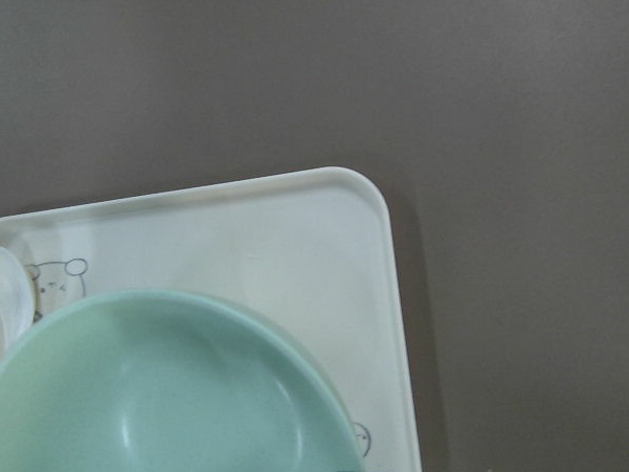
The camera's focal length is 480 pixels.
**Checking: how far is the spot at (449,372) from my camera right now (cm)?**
28.4

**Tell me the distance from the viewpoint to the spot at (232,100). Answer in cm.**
31.7

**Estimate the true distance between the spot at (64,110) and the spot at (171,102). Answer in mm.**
86

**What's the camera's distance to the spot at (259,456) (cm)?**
20.4

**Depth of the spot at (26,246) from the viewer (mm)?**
358

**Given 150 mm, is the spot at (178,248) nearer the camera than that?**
no

